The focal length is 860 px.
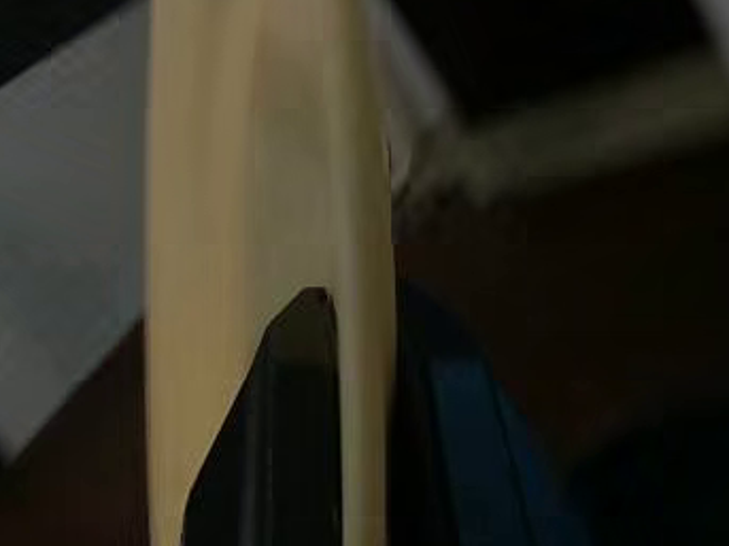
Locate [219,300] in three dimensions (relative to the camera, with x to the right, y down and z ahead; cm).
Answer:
(-3.3, 0.6, 19.7)

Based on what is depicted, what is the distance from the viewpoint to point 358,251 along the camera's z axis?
75 mm

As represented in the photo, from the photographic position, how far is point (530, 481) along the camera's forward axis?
74 mm

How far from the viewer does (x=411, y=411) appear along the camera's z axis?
0.077 meters

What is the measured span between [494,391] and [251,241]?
108 mm

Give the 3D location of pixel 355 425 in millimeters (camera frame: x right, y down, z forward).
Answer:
(-1, 13, 74)

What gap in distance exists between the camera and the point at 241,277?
187 mm

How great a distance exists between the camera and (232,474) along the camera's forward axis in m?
0.073

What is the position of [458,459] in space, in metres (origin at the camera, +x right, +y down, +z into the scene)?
(0.007, 0.015, 0.073)

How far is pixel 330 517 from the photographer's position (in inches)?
2.78

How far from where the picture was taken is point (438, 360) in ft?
0.263

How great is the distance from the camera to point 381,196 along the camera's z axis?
0.077m

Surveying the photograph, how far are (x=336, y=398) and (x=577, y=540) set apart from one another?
0.88 inches

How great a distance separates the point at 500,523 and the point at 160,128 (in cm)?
16.2

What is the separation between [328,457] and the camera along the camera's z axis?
2.91 inches
